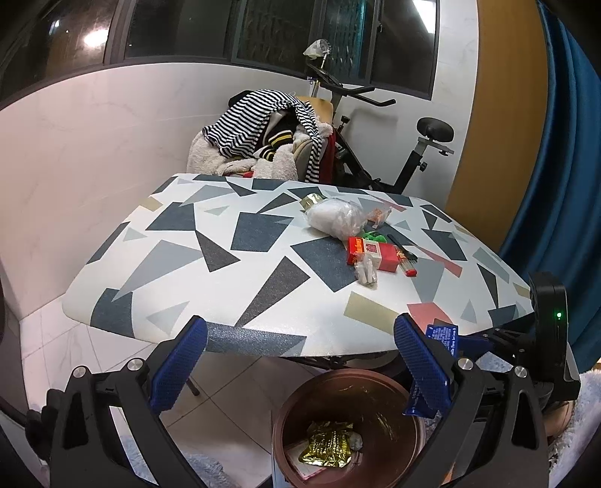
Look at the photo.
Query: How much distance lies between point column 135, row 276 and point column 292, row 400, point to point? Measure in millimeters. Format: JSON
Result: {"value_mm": 313}
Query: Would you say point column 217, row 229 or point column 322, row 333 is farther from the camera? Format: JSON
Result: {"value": "point column 217, row 229"}
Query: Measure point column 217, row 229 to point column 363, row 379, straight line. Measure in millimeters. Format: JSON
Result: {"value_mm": 397}
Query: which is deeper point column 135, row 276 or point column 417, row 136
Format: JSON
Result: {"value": "point column 417, row 136"}
